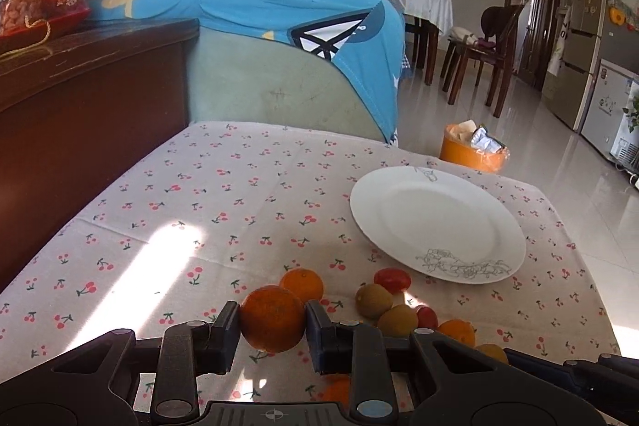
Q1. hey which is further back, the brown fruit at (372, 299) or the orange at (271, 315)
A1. brown fruit

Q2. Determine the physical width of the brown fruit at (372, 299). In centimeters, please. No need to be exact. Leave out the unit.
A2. 3

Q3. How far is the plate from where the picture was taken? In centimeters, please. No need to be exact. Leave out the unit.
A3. 35

